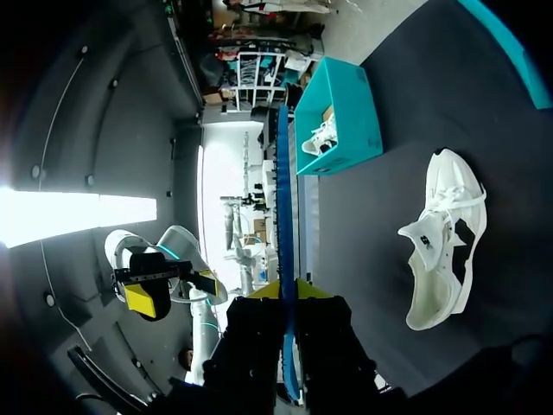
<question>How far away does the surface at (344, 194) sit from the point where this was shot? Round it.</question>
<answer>approx. 2 ft</answer>
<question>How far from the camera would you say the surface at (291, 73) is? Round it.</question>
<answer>approx. 9 ft</answer>
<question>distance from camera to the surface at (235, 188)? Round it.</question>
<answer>approx. 15 ft</answer>
